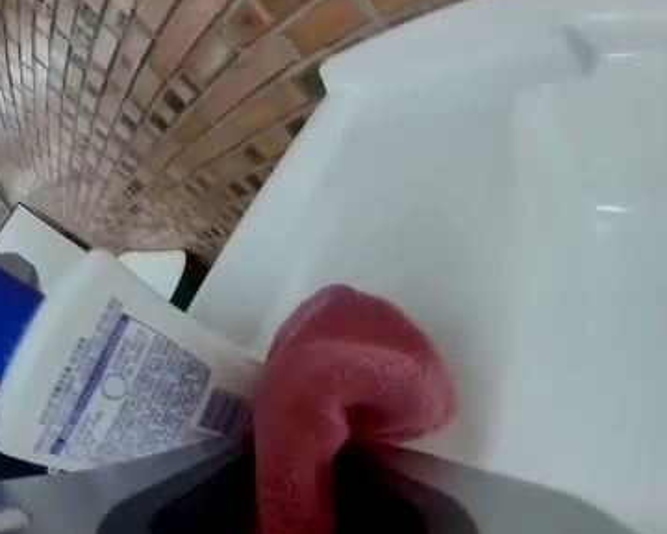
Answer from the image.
Input: Which has the lower depth value, pixel column 434, row 154 or pixel column 188, row 228?
(1) pixel column 434, row 154
(2) pixel column 188, row 228
Output: 1
Input: Can you tell me which is farther away, pixel column 132, row 110 or pixel column 241, row 329?
(1) pixel column 132, row 110
(2) pixel column 241, row 329
Output: 1
Input: Depth-wise, pixel column 212, row 152 or pixel column 525, row 373: which comes first?
(1) pixel column 525, row 373
(2) pixel column 212, row 152
Output: 1
Input: Please verify whether the lens is less than 1.8 inches from pixel column 213, row 473.
(1) No
(2) Yes
Output: 1
Input: What distance is there between pixel column 241, row 329 and pixel column 132, row 110?
(1) 133.3 inches
(2) 77.4 inches
(3) 44.9 inches
(4) 26.1 inches
Output: 4
